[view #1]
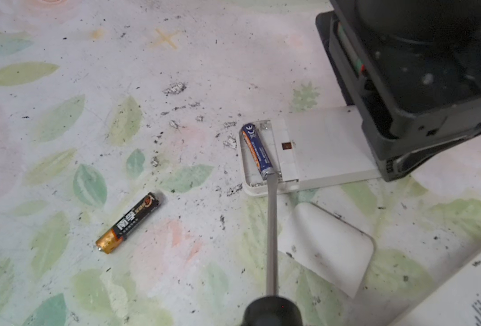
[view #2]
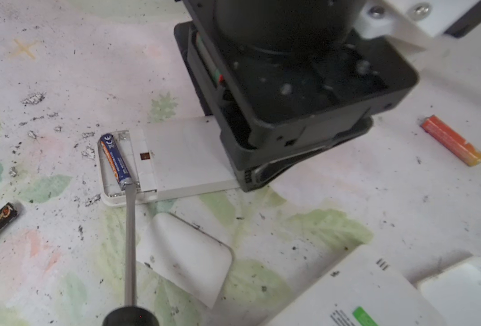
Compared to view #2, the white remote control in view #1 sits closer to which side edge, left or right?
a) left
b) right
b)
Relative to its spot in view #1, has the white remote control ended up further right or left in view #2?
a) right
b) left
b)
